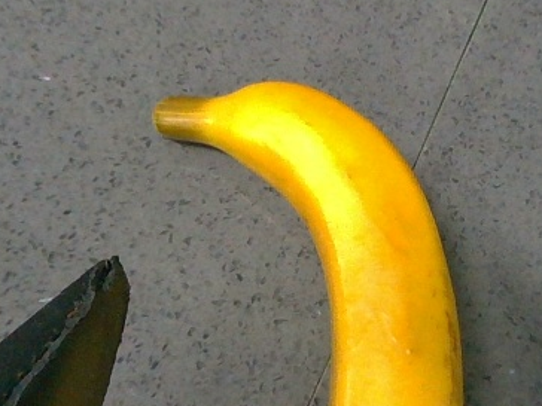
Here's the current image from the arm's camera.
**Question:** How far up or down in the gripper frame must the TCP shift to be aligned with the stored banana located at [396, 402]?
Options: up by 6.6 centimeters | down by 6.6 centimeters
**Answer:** down by 6.6 centimeters

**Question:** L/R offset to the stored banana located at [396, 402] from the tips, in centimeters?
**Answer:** right by 1.7 centimeters

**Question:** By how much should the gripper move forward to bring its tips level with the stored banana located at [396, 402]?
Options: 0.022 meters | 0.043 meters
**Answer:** 0.022 meters

